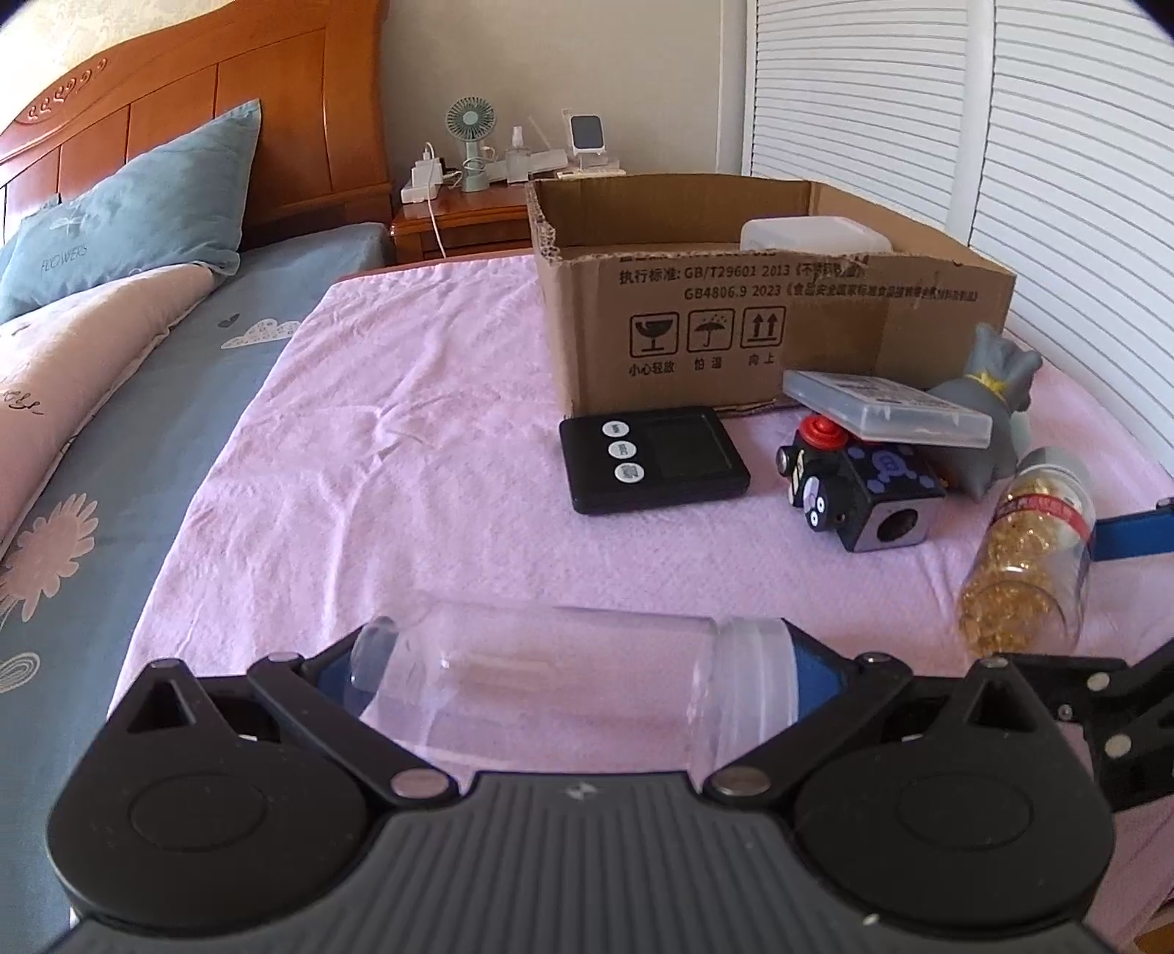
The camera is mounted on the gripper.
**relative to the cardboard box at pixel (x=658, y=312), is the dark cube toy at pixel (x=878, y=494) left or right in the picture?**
right

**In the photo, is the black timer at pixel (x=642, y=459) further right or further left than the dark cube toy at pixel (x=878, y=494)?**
left

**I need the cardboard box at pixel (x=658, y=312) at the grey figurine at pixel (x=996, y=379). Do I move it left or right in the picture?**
right

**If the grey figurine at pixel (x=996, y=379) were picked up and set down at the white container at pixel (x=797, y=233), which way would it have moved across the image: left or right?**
left

